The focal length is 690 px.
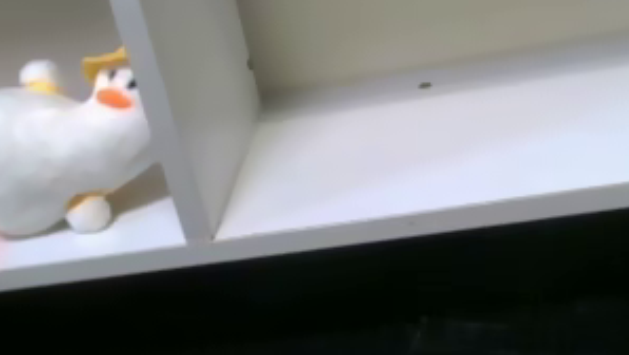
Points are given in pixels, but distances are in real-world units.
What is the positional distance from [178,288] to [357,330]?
0.439 ft

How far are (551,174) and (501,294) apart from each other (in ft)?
0.311

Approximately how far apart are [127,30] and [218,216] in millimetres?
99

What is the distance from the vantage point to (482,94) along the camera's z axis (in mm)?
425

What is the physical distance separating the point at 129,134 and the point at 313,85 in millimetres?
188

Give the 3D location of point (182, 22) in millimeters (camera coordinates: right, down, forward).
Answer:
(-63, -74, 333)

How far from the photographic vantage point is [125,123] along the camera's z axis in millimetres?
341

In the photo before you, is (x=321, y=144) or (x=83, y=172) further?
(x=321, y=144)

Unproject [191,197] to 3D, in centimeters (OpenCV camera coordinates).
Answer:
(-5.6, 0.9, 31.6)

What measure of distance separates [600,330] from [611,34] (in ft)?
0.741

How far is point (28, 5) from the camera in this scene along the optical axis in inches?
17.85

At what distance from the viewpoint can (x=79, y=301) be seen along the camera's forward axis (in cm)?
46.1

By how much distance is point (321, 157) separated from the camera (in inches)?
15.15

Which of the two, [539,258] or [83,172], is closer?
[83,172]

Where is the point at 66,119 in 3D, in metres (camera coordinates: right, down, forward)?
(-0.123, -0.029, 0.344)

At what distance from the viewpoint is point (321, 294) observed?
16.35 inches

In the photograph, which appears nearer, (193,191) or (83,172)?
(193,191)

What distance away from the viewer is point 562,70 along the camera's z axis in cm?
43.5

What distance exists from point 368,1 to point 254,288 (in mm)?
207

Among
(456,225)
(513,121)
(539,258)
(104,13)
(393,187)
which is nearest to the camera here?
(456,225)

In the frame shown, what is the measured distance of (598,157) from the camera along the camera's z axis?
1.064 feet

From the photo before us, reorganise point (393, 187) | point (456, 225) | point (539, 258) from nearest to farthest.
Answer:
point (456, 225) < point (393, 187) < point (539, 258)

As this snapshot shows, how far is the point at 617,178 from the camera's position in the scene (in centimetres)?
30.4
